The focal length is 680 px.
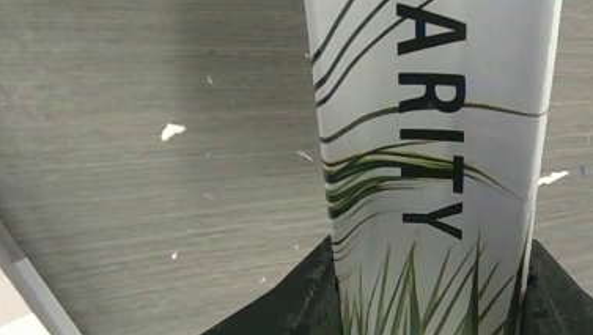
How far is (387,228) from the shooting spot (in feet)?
0.346

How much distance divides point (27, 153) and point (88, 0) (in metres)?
0.066

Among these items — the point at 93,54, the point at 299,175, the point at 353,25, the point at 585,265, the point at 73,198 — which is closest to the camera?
the point at 353,25

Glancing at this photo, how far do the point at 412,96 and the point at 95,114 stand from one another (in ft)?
0.737

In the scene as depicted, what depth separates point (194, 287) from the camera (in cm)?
35.0

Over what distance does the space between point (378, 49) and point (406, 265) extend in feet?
0.119

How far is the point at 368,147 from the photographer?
99mm

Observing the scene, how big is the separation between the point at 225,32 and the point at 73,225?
10.5 centimetres

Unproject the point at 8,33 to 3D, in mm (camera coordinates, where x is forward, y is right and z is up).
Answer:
(273, -102, 49)

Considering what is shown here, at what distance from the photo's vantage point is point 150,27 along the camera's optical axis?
0.289 metres

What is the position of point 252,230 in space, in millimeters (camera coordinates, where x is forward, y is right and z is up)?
(347, -20, -31)

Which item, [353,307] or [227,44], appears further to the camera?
[227,44]

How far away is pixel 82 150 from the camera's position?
30.2 cm

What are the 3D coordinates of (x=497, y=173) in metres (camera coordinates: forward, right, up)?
(0.096, 0.029, -0.001)

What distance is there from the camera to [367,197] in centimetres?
10.3

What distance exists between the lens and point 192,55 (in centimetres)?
29.9

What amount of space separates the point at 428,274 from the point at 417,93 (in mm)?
32

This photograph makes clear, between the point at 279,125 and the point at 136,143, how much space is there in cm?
6.3

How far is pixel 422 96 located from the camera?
0.093 meters

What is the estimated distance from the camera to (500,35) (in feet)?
0.281

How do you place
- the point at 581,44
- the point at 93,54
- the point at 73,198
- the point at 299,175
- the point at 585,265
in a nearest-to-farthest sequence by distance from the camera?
the point at 93,54 < the point at 73,198 < the point at 299,175 < the point at 581,44 < the point at 585,265

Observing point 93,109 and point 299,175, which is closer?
point 93,109

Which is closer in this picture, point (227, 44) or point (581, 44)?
point (227, 44)
